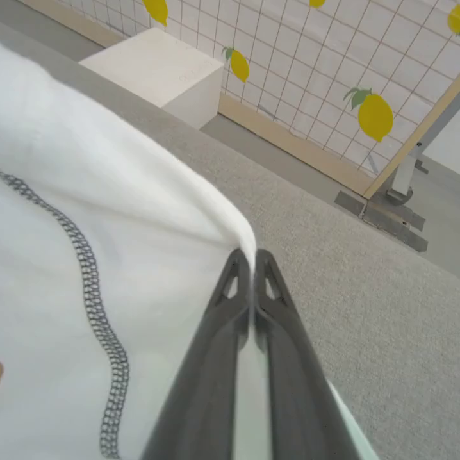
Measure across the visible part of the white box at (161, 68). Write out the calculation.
Physical span ≈ 27.1 cm
Opposite edges: (116, 43), (218, 101)
Span in the image = sqrt((218 - 116)^2 + (101 - 43)^2) = 117 px
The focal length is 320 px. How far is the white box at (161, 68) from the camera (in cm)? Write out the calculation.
Depth = focal length * physical span / span in the image = 320 * 27.1 / 117 = 74.1 cm
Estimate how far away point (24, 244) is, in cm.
15.8
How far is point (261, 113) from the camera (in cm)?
80.1
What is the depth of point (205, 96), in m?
0.768
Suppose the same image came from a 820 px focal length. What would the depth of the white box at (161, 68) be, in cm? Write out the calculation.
Depth = focal length * physical span / span in the image = 820 * 27.1 / 117 = 189.9 cm
